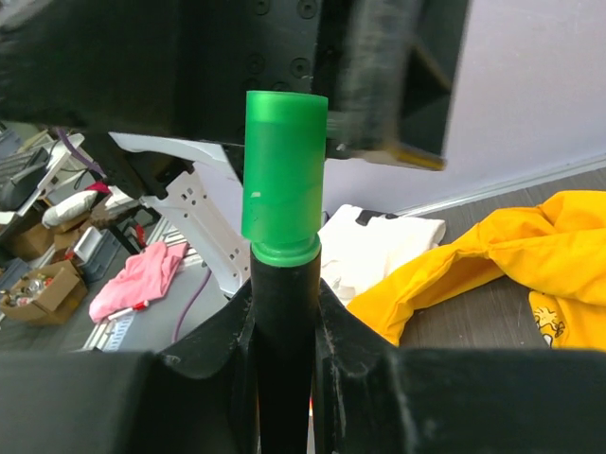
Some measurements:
<question>What is the distance between the camera and the spot at [465, 57]? Tell me briefly.</question>
<answer>Somewhere near 660 millimeters.</answer>
<question>If I'm looking through this camera, how far away is the spot at [2, 321]? Tell me briefly.</question>
<answer>About 3252 millimeters from the camera.</answer>
<question>From this vantage point, how far off is the spot at [119, 125]? Tell me briefly.</question>
<answer>It's about 91 millimeters away.</answer>
<question>Looking at this photo, what's the depth of the spot at [591, 58]? Tell me briefly.</question>
<answer>The depth is 634 millimeters.</answer>
<question>I need to know: is the spot at [112, 88] over 50 millimeters from the camera?</question>
<answer>yes</answer>
<question>How far from the camera would you say the spot at [269, 248] is? Tell me briefly.</question>
<answer>Depth: 88 millimeters.</answer>
<question>Tell me how far into the scene the spot at [531, 342] sits, measured from the camera. Tell me briefly.</question>
<answer>I'd estimate 502 millimeters.</answer>
